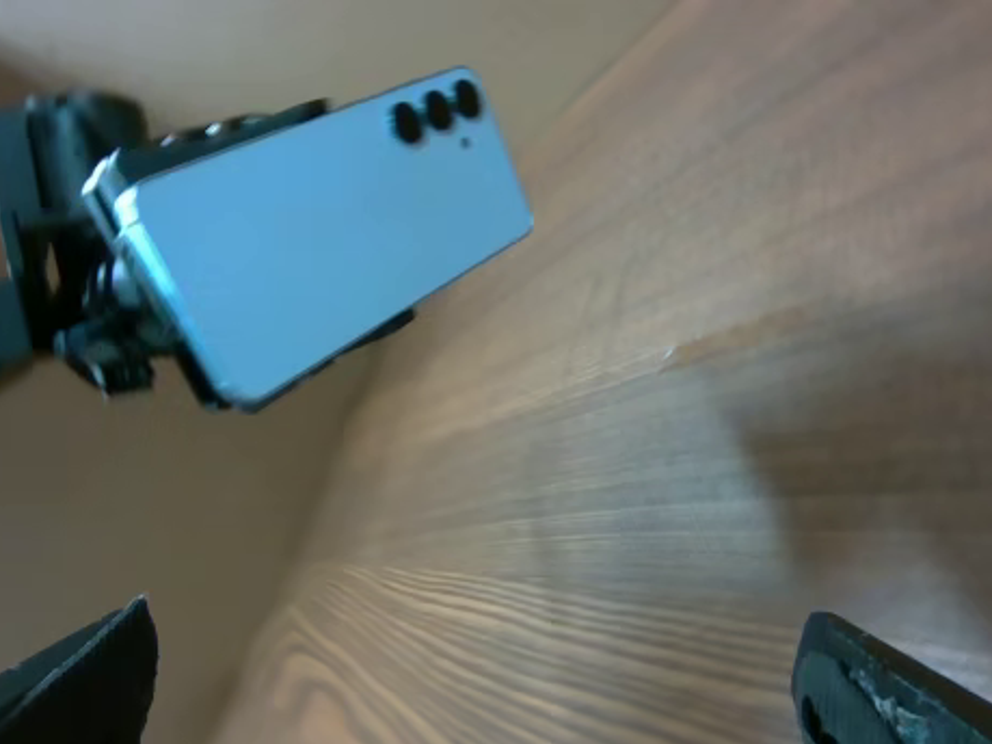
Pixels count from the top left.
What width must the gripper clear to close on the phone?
6.9 centimeters.
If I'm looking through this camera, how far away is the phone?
21.5 centimeters.
